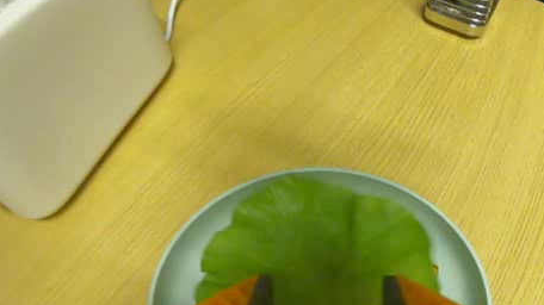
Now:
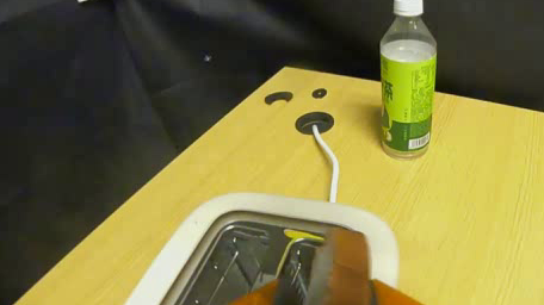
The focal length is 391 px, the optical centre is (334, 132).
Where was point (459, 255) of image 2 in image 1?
[258, 38]
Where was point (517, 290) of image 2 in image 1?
[291, 67]
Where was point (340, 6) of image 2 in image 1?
out of view
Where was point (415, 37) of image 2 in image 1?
out of view
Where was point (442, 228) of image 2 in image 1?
[256, 20]
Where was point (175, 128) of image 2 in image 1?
out of view
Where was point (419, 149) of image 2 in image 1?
out of view
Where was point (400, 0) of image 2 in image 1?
out of view
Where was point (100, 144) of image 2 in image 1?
out of view
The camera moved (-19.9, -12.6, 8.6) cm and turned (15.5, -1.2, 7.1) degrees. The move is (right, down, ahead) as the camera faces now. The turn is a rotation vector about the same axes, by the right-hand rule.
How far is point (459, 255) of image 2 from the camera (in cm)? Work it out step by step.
Same point in image 1: (258, 38)
Lens distortion: too large to triangulate
Estimated depth ≈ 33.8 cm
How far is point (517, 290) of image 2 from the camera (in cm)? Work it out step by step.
Same point in image 1: (291, 67)
Lens distortion: too large to triangulate
Estimated depth ≈ 29.5 cm
